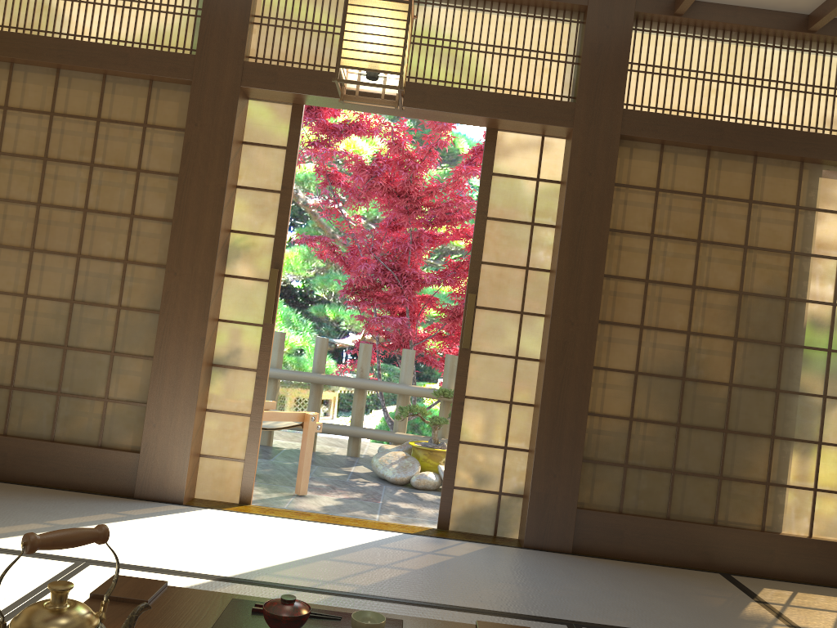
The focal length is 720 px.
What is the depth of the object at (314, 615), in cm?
162.8
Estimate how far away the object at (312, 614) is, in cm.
164.6
